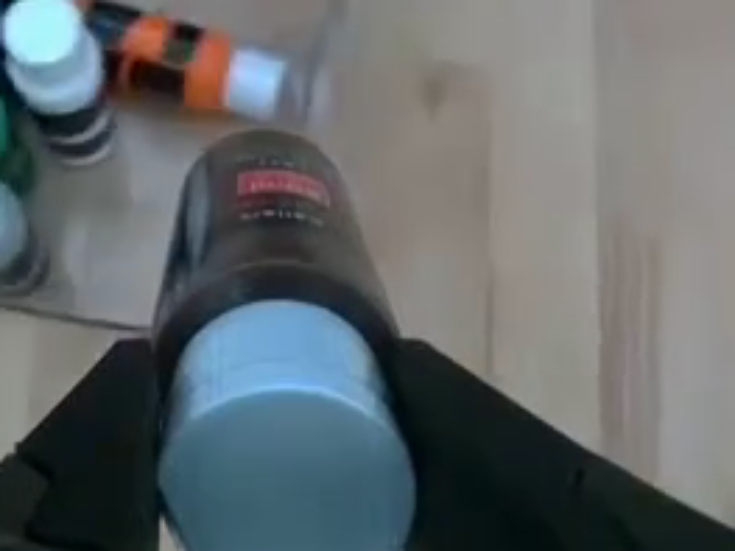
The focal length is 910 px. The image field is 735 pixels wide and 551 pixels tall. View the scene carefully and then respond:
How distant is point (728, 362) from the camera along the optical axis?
40.6cm

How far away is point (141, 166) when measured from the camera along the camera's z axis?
38.0 cm

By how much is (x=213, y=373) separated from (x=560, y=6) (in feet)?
1.23

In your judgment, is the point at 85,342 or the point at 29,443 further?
the point at 85,342

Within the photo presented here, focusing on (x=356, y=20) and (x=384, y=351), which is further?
(x=356, y=20)

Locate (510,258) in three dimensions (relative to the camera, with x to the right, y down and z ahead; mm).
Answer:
(57, -8, 399)

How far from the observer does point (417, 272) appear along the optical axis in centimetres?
39.2

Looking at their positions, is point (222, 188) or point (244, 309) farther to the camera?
point (222, 188)

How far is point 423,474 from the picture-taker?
0.09 m

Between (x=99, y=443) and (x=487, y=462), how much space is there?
0.106 ft

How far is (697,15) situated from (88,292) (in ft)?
0.98

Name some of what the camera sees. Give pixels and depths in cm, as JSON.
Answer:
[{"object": "dark bottle", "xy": [264, 348], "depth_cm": 9.2}]

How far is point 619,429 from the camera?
1.291 ft

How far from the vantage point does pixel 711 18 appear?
0.44 m

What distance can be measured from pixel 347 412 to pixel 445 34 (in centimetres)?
35.0

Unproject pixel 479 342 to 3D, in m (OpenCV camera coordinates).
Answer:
(0.043, 0.027, 0.390)

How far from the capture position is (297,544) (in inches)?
3.62

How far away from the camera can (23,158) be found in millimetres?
351
